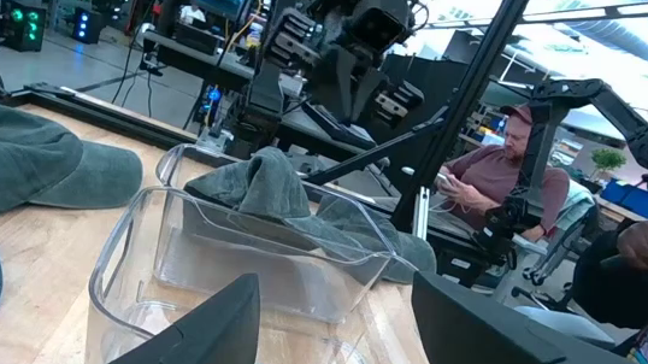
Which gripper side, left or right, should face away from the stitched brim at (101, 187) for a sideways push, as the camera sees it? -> right
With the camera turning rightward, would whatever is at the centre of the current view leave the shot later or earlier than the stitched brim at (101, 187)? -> later
